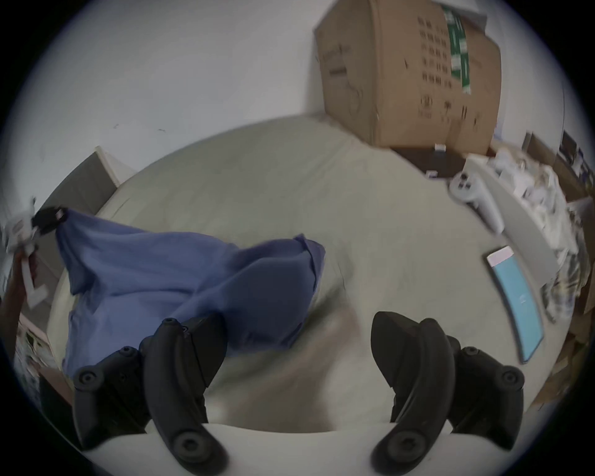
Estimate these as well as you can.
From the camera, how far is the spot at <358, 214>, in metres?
0.227 m.
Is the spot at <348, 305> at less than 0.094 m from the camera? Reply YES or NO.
NO.
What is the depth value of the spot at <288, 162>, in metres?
0.358 m.
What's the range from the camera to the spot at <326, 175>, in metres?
0.302 m.
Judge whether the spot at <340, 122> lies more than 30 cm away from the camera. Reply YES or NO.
YES.
